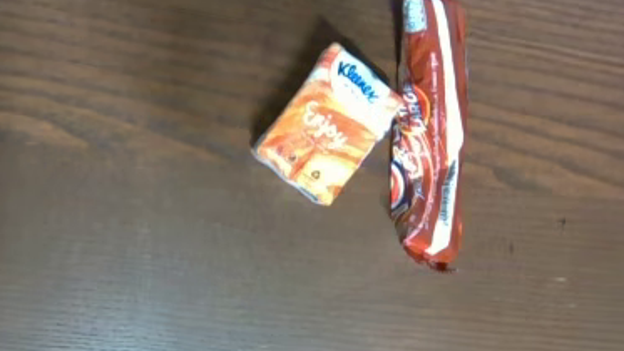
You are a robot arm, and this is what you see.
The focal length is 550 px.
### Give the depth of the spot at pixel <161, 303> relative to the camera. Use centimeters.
around 30 centimeters

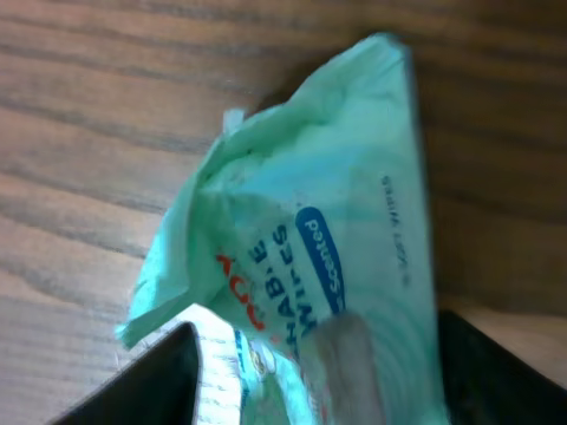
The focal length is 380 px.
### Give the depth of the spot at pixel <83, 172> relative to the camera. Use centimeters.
around 11 centimeters

